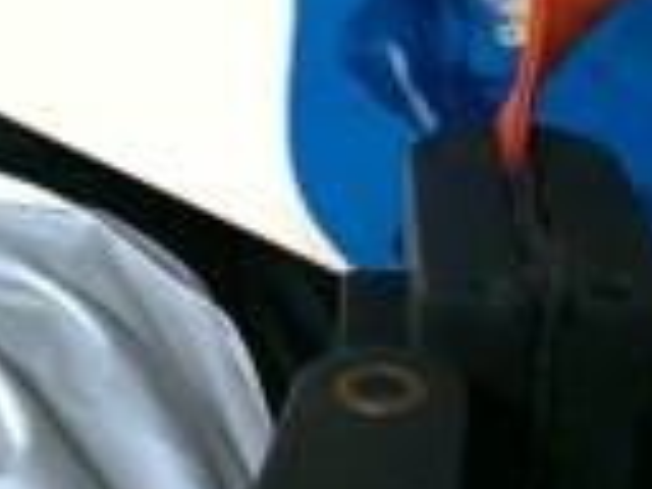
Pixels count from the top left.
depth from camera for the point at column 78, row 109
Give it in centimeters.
38.1 centimeters
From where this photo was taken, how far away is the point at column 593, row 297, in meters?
0.079 meters
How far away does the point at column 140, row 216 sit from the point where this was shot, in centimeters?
48.9 centimeters
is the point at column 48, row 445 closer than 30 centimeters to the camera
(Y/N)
N
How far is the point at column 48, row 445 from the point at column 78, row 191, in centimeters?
11.5 centimeters
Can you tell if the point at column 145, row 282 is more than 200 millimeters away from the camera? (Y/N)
Y
